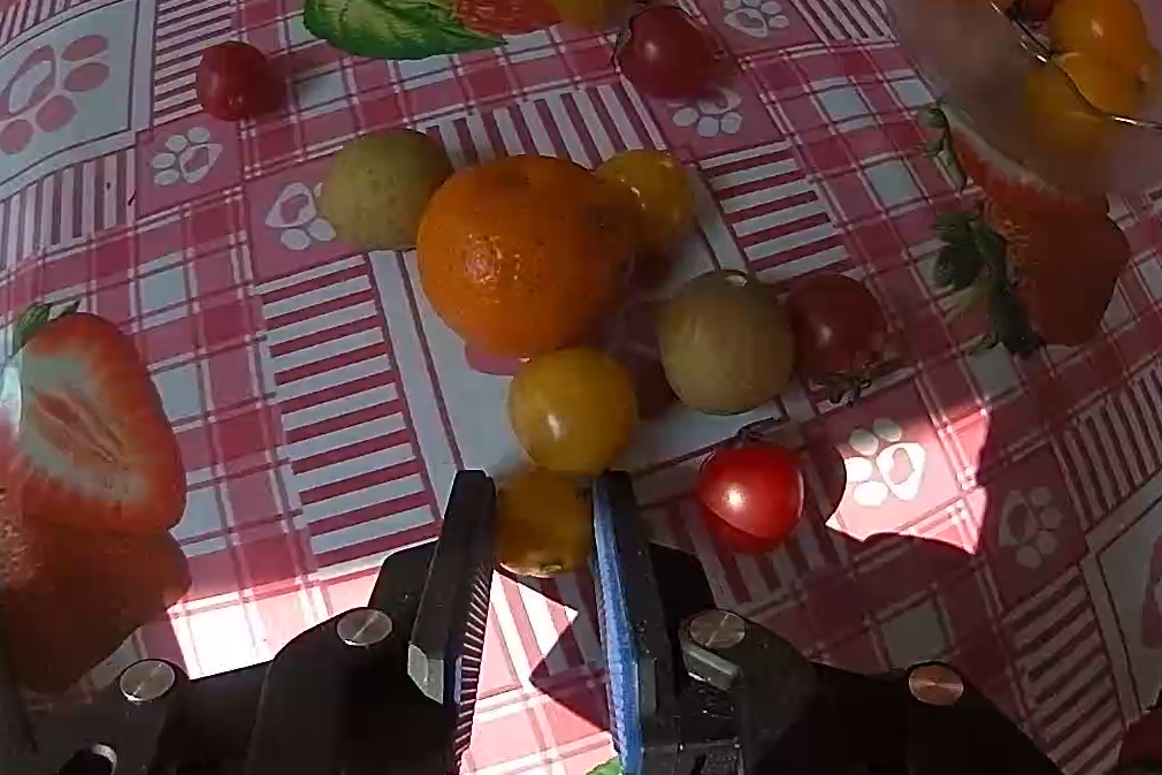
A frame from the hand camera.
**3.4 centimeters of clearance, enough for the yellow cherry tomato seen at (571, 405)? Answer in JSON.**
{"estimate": true}

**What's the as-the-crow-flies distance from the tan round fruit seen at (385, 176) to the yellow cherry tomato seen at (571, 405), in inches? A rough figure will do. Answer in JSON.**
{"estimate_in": 2}

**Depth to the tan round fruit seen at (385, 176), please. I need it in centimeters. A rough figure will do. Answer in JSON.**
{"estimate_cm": 13}

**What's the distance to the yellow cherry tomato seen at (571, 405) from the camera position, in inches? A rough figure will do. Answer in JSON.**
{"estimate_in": 5}

